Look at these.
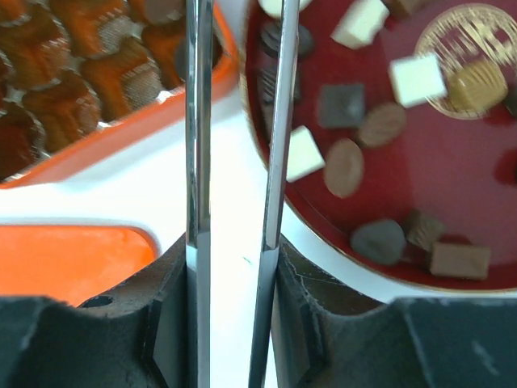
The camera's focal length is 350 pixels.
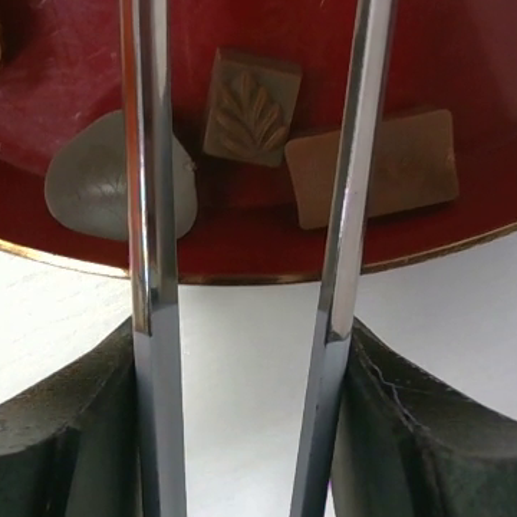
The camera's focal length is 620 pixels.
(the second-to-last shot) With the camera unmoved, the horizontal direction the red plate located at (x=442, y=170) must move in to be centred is left.
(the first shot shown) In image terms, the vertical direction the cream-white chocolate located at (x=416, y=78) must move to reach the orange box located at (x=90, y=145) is down.
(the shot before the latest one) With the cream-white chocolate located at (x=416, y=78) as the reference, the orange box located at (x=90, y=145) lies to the left in the picture.
